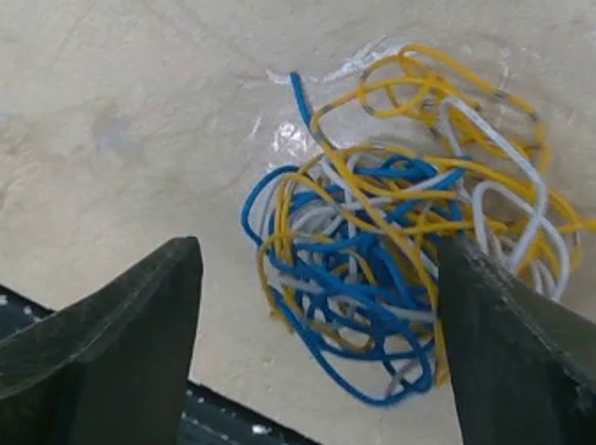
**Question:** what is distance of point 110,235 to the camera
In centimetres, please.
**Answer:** 23.7 centimetres.

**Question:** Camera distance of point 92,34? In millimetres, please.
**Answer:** 224 millimetres.

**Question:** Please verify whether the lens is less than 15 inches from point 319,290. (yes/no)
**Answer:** Yes.

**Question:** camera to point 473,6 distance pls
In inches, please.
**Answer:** 6.9 inches.

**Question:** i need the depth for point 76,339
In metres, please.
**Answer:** 0.091 metres.

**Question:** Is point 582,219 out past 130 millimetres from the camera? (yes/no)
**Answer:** Yes.

